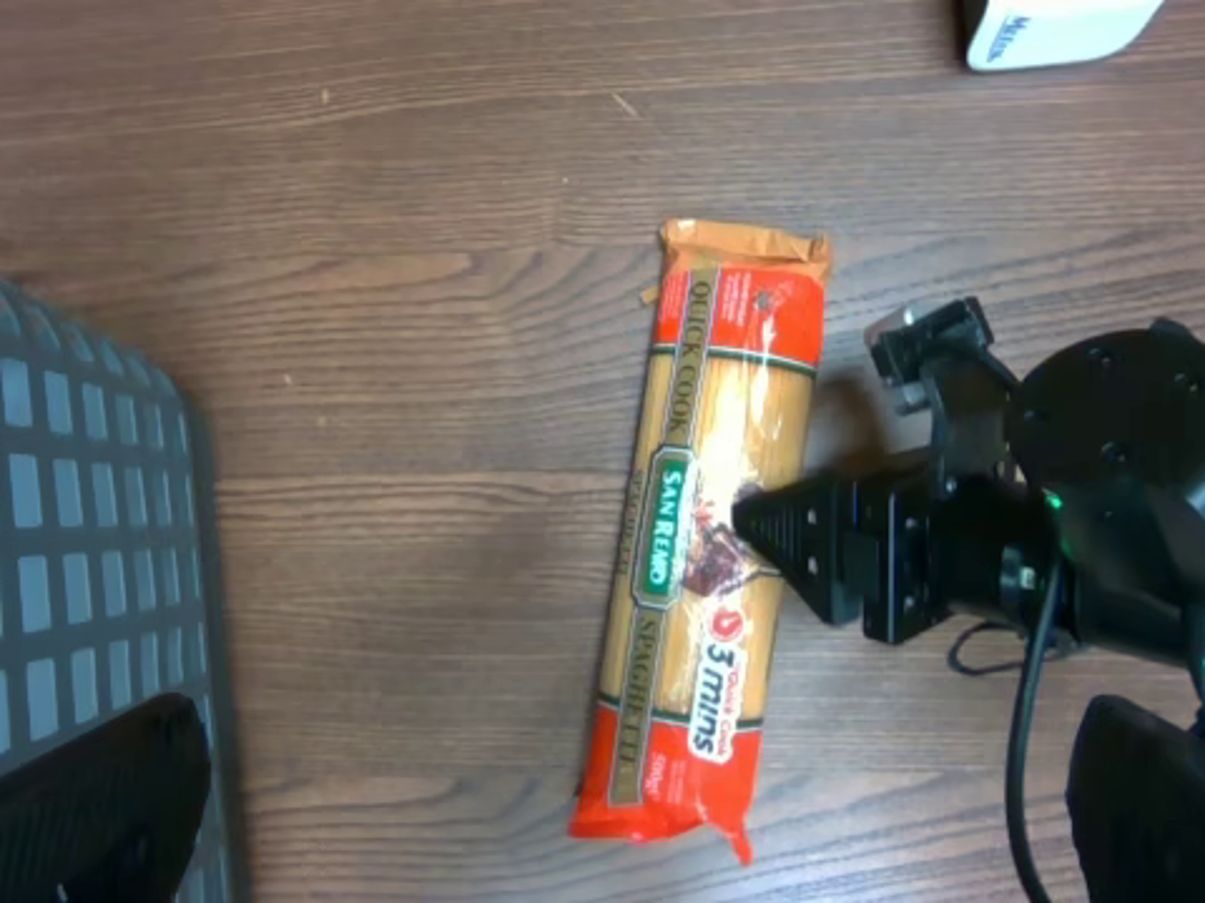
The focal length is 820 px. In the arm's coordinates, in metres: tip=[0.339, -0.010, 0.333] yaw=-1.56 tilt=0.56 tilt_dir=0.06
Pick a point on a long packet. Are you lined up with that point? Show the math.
Long packet: pixel (736, 342)
Where the gripper would land: (642, 585)
Error right in the image ≈ 0.047 m
Error up in the image ≈ 0.121 m
Image right, in the arm's axes = (cos(yaw), sin(yaw)) = (cos(-1.56), sin(-1.56)) = (0.011, -1.000)
Image up, in the arm's axes = (-sin(yaw), cos(yaw)) = (1.000, 0.011)
Move = error right × image right + error up × image up = 0.047 × (0.011, -1.000) + 0.121 × (1.000, 0.011) = (0.122, -0.046) m
New position = tip + move = (0.339, -0.010) + (0.122, -0.046) = (0.461, -0.056) m
Distance to move = √(0.122² + (-0.046)²) = 0.130 m
Lined up (within 0.02 m)? 0.130 ≥ 0.02, so no
